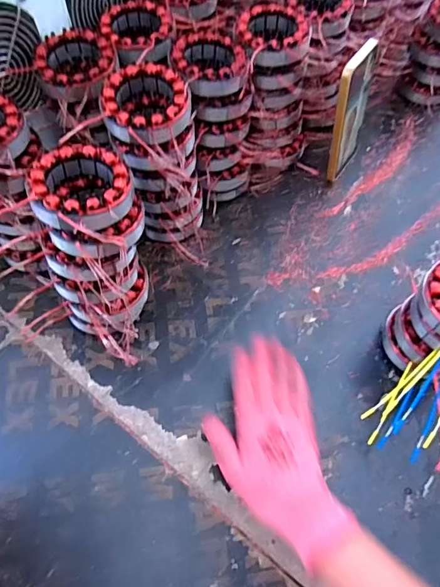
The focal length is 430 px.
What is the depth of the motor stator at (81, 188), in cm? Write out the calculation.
Edge pixels: (28, 188), (133, 188)
Physical span ≈ 9.1 cm
Span in pixels = 133 - 28 = 105 px
Depth = focal length * physical span / span in pixels = 430 * 9.1 / 105 = 37.3 cm
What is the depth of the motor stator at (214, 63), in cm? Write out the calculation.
Edge pixels: (171, 63), (247, 63)
Physical span ≈ 8.5 cm
Span in pixels = 247 - 171 = 76 px
Depth = focal length * physical span / span in pixels = 430 * 8.5 / 76 = 48.1 cm
